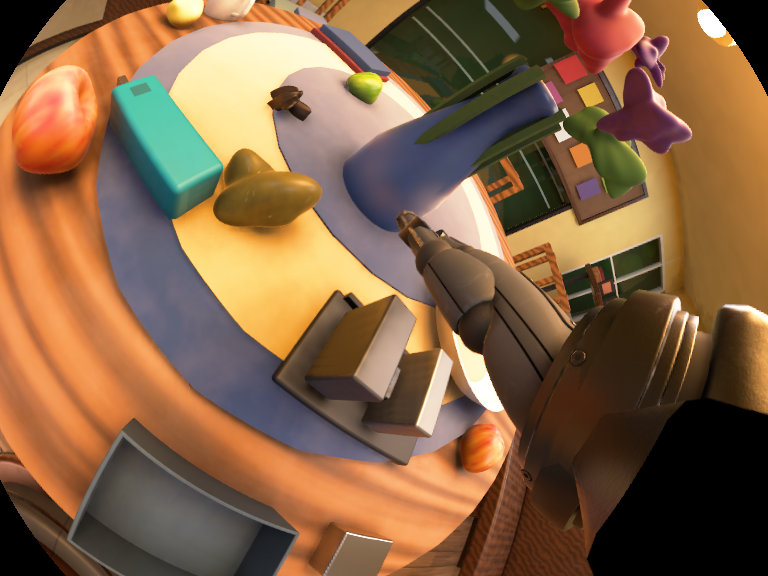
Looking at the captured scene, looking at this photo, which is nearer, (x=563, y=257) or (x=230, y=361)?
(x=230, y=361)

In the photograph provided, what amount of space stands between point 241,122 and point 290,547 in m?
0.39

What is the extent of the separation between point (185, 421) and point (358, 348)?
143mm

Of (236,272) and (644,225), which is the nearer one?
(236,272)

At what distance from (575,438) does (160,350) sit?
220 millimetres

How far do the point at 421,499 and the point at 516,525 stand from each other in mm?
1392

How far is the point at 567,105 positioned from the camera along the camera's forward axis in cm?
156.6

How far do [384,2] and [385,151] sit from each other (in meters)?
2.95

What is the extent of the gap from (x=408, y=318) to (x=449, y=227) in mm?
345

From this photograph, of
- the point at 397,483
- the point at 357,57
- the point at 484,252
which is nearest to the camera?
the point at 484,252

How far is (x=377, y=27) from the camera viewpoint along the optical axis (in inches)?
65.94

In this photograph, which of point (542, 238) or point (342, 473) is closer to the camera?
point (342, 473)

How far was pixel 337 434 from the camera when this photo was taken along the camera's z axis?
8.06 inches

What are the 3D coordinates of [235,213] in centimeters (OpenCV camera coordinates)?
(-12.0, -6.0, 17.9)

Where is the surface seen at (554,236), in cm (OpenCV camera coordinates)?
(197.2, -59.6, 250.3)

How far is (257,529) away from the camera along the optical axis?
0.405 ft

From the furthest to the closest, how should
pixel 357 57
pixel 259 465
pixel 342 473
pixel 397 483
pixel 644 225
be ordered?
pixel 644 225 > pixel 357 57 > pixel 397 483 > pixel 342 473 > pixel 259 465

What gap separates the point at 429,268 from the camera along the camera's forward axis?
0.10 meters

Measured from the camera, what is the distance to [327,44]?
425 millimetres

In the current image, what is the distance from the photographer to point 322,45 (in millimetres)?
414

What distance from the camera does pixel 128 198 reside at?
4.91 inches

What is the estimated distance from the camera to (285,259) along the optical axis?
0.728 ft

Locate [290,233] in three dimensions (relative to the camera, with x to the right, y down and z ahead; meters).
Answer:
(-0.090, -0.052, 0.233)
